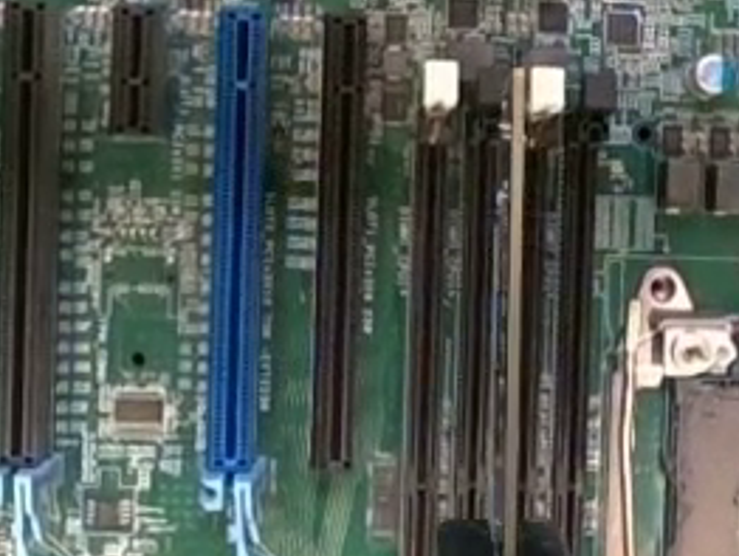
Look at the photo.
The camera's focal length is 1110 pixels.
What's the distance to point column 221, row 540 from the camera position? (in centimeters) Answer in a sentence.
The distance between the lens and point column 221, row 540 is 23.0 cm.
Could you estimate how far point column 661, row 551 is from the camera? (in centimeters) Answer in a sentence.
Point column 661, row 551 has a depth from the camera of 23.4 cm.
How far away from the viewer does point column 472, row 515 sit? (in centimeters) Answer in a sentence.
In camera coordinates, point column 472, row 515 has a depth of 23.0 cm.
